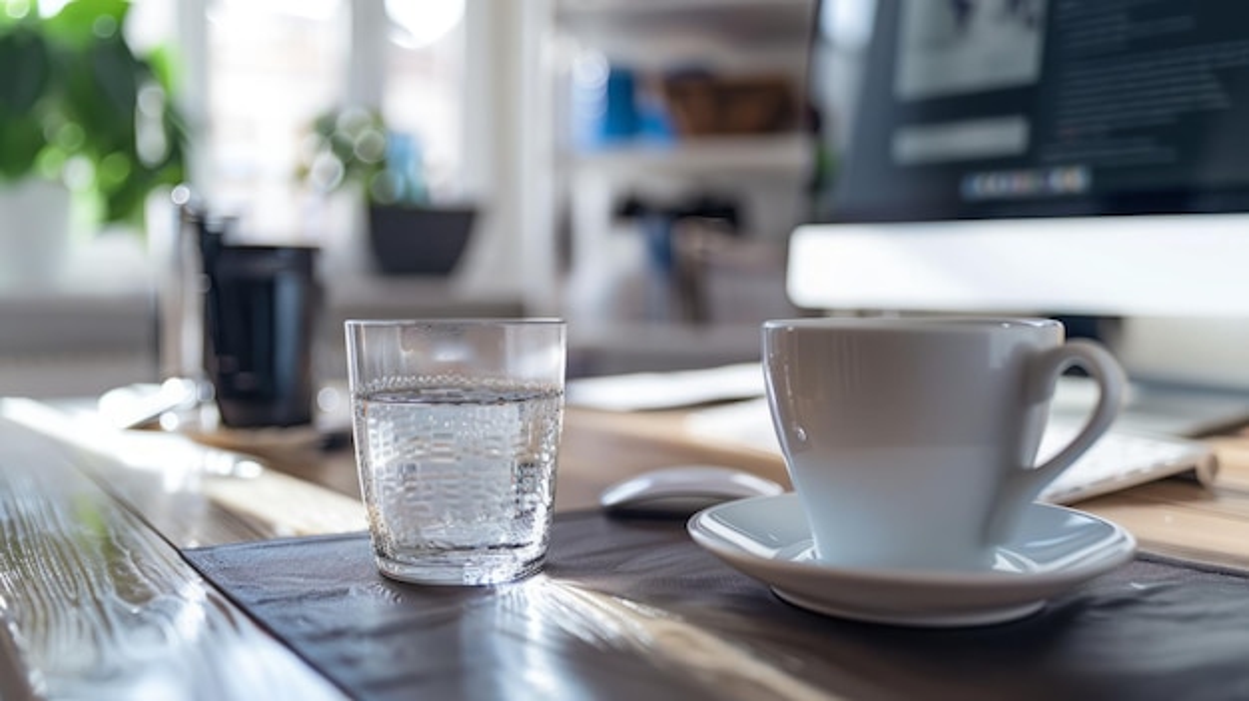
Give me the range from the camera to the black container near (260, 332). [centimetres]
109.3

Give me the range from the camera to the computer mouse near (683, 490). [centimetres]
76.5

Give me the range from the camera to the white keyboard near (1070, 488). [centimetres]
79.3

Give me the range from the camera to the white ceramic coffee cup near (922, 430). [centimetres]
60.6

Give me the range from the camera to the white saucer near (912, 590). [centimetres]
56.6

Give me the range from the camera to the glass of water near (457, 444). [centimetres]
67.2

